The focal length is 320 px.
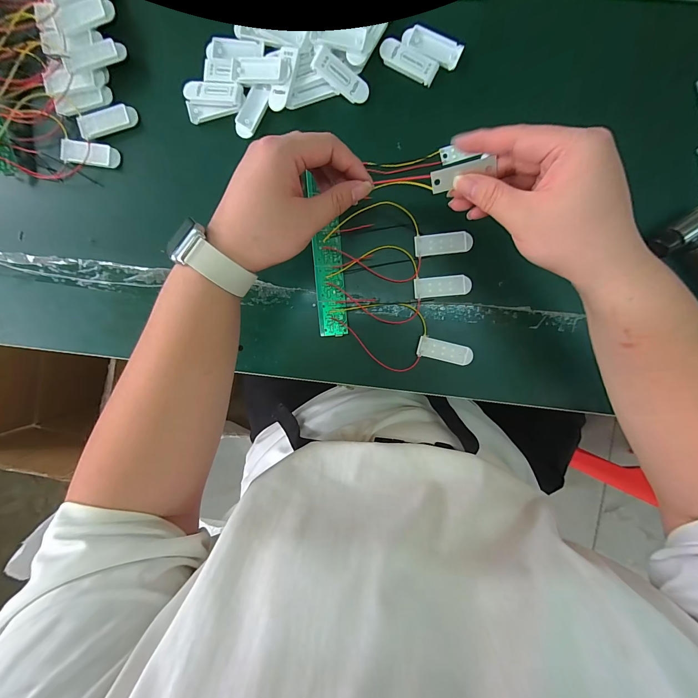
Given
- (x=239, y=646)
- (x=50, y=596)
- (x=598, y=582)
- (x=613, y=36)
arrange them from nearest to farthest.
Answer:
1. (x=239, y=646)
2. (x=50, y=596)
3. (x=598, y=582)
4. (x=613, y=36)

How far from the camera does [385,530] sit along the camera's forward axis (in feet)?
0.695

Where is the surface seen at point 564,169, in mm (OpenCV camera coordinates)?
(134, -111, 196)

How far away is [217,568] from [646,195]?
0.471 m

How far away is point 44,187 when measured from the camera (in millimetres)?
339

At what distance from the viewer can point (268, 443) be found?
16.63 inches

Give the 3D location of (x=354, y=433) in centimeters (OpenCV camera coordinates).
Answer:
(0.6, 8.8, 33.1)

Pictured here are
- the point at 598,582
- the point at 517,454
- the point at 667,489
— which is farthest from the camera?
the point at 517,454

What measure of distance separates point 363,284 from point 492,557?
0.845 feet

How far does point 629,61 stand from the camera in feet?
0.969

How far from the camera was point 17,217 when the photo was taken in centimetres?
34.3

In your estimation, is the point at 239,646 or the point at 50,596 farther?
the point at 50,596

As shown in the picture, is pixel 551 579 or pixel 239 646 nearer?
pixel 239 646

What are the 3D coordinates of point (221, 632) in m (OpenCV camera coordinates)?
(-0.062, 0.137, 0.153)

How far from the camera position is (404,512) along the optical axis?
229mm

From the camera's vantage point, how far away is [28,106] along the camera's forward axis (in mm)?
322

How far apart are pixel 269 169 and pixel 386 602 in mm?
267

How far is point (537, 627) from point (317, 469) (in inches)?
6.55

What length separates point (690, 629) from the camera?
0.202m

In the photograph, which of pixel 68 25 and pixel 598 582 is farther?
pixel 68 25

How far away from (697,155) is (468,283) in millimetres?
244

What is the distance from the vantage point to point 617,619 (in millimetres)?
179

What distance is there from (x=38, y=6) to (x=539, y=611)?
2.122ft
